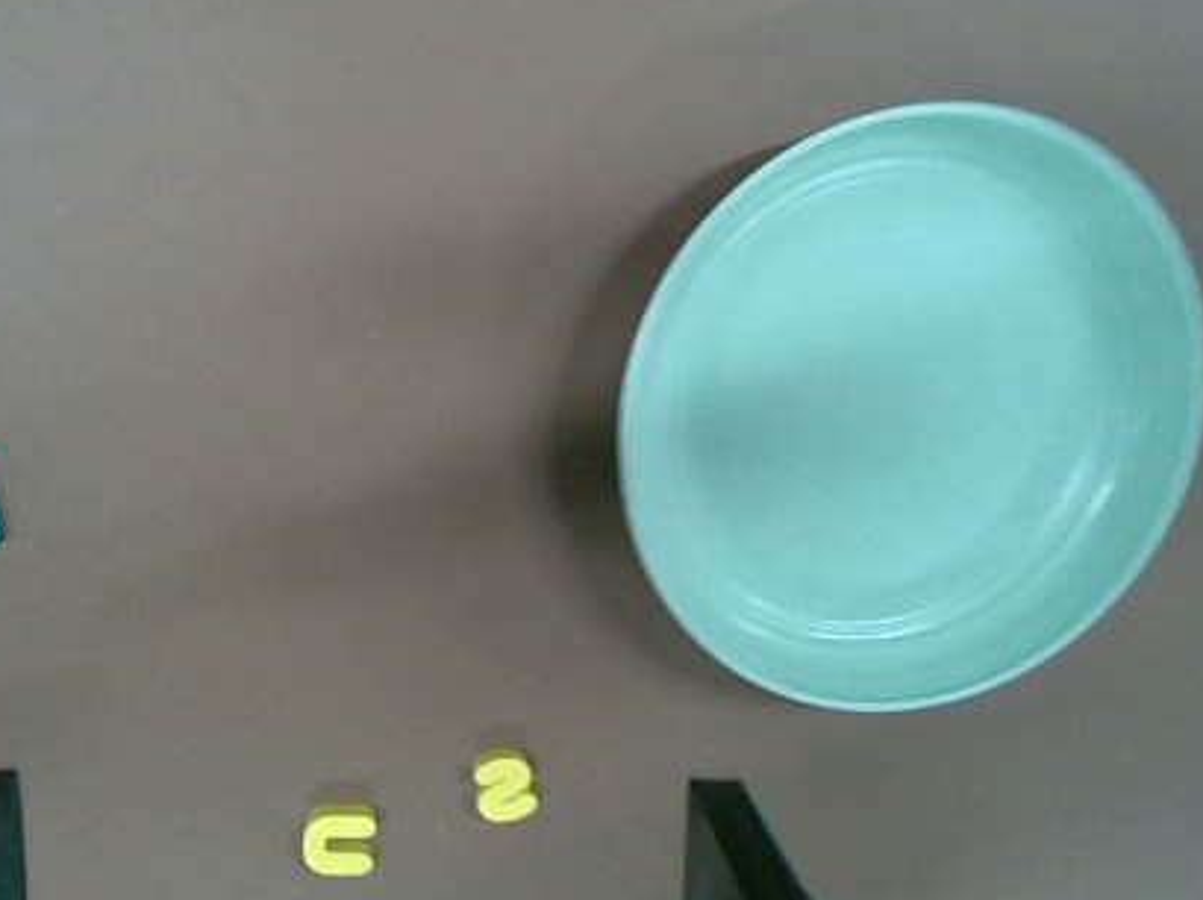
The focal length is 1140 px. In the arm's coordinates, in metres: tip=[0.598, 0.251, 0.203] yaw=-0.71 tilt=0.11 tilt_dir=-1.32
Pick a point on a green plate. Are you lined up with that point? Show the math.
Green plate: at (913, 404)
Spot straight below the gripper: (339, 458)
Gap right in the image ≈ 0.192 m
Gap up in the image ≈ 0.013 m
Image right, in the arm's axes = (cos(yaw), sin(yaw)) = (cos(-0.71), sin(-0.71)) = (0.758, -0.652)
Image up, in the arm's axes = (-sin(yaw), cos(yaw)) = (0.652, 0.758)
Move = gap right × image right + gap up × image up = 0.192 × (0.758, -0.652) + 0.013 × (0.652, 0.758) = (0.154, -0.115) m
Target = tip + move = (0.598, 0.251) + (0.154, -0.115) = (0.752, 0.136) m
Length of the move = √(0.154² + (-0.115)²) = 0.192 m
Lined up (within 0.02 m)? 0.192 ≥ 0.02, so no
